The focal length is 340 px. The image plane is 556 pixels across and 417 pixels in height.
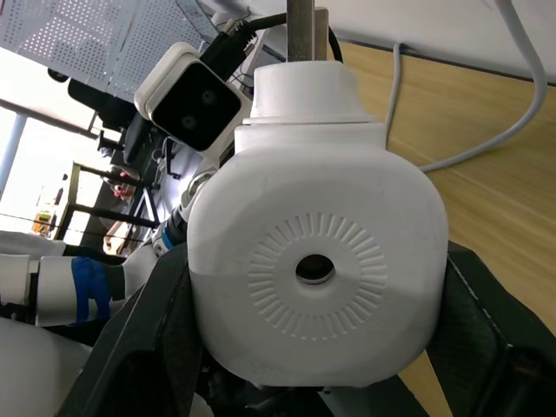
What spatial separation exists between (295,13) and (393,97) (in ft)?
1.288

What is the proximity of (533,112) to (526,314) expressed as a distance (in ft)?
0.934

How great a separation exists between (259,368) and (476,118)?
357 millimetres

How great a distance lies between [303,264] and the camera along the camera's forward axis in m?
0.076

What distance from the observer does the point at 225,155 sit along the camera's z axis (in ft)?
0.757

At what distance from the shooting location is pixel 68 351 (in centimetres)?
28.6

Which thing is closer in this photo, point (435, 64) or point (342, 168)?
point (342, 168)

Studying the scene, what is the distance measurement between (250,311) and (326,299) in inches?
0.66

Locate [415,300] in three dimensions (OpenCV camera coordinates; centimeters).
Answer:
(3.0, 1.9, 7.2)

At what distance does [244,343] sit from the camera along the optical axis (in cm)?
7.7

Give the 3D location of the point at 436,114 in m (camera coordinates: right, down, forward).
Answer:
(0.182, -0.110, 0.379)

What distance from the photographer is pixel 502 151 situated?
12.19 inches

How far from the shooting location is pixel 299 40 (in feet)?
0.276

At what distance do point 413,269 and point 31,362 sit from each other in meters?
0.295

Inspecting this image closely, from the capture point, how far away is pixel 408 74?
0.428 m

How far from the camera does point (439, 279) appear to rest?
0.237 feet

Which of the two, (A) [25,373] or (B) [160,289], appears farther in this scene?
(A) [25,373]

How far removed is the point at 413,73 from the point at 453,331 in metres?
0.427

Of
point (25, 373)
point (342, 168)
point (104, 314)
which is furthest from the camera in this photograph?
point (104, 314)

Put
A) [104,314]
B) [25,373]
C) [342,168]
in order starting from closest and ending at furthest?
[342,168]
[25,373]
[104,314]

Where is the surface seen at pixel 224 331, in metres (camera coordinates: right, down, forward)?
(-0.012, 0.027, 0.076)

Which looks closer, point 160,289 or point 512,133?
point 160,289

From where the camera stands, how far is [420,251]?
0.229 ft
